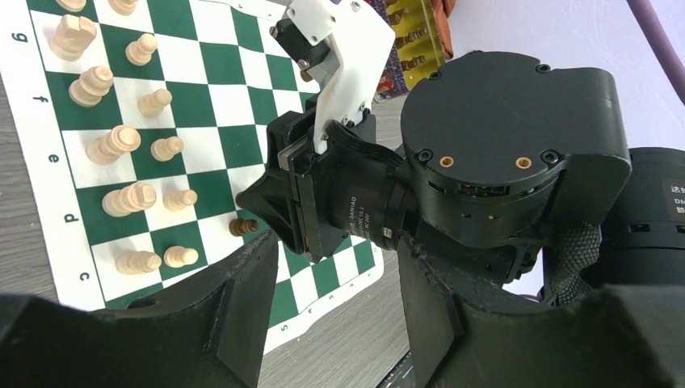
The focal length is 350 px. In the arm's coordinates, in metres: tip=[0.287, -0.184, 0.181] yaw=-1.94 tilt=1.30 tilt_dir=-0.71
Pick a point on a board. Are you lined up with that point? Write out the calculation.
Board: at (227, 72)
Going straight down, the gripper lands at: (172, 258)
Offset right in the picture ≈ 0.030 m
Offset up in the picture ≈ 0.169 m
Picture right, in the arm's axes = (cos(yaw), sin(yaw)) = (cos(-1.94), sin(-1.94)) = (-0.361, -0.933)
Picture up, in the arm's axes = (-sin(yaw), cos(yaw)) = (0.933, -0.361)
Move = offset right × picture right + offset up × picture up = 0.030 × (-0.361, -0.933) + 0.169 × (0.933, -0.361) = (0.147, -0.089) m
Target = tip + move = (0.287, -0.184) + (0.147, -0.089) = (0.434, -0.273) m
Length of the move = √(0.147² + (-0.089)²) = 0.172 m
Lined up (within 0.02 m)? 0.172 ≥ 0.02, so no
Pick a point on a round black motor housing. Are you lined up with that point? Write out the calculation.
Round black motor housing: at (643, 226)
Going straight down, the gripper lands at: (172, 258)
Offset right in the picture ≈ 0.081 m
Offset up in the picture ≈ 0.004 m
Picture right, in the arm's axes = (cos(yaw), sin(yaw)) = (cos(-1.94), sin(-1.94)) = (-0.361, -0.933)
Picture up, in the arm's axes = (-sin(yaw), cos(yaw)) = (0.933, -0.361)
Move = offset right × picture right + offset up × picture up = 0.081 × (-0.361, -0.933) + 0.004 × (0.933, -0.361) = (-0.026, -0.077) m
Target = tip + move = (0.287, -0.184) + (-0.026, -0.077) = (0.261, -0.261) m
Length of the move = √((-0.026)² + (-0.077)²) = 0.081 m
Lined up (within 0.02 m)? 0.081 ≥ 0.02, so no
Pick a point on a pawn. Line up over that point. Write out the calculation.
Pawn: at (141, 48)
Going straight down, the gripper lands at: (172, 258)
Offset right in the picture ≈ -0.046 m
Offset up in the picture ≈ 0.140 m
Picture right, in the arm's axes = (cos(yaw), sin(yaw)) = (cos(-1.94), sin(-1.94)) = (-0.361, -0.933)
Picture up, in the arm's axes = (-sin(yaw), cos(yaw)) = (0.933, -0.361)
Move = offset right × picture right + offset up × picture up = -0.046 × (-0.361, -0.933) + 0.140 × (0.933, -0.361) = (0.147, -0.008) m
Target = tip + move = (0.287, -0.184) + (0.147, -0.008) = (0.434, -0.192) m
Length of the move = √(0.147² + (-0.008)²) = 0.147 m
Lined up already (within 0.02 m)? 0.147 ≥ 0.02, so no
